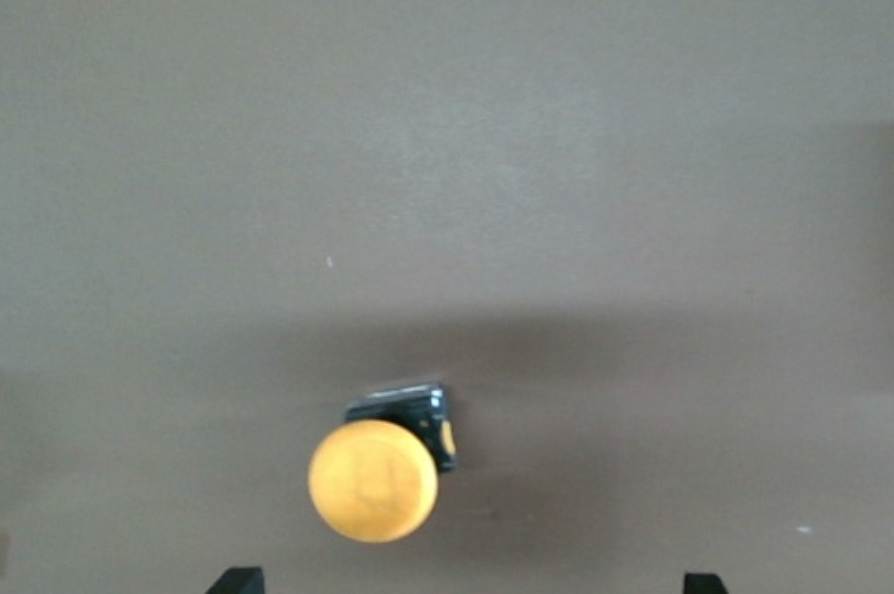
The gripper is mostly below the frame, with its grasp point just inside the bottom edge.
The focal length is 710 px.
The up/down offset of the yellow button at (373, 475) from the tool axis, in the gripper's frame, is 1.0 centimetres up.
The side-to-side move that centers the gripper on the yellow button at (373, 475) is 3.6 centimetres to the left.
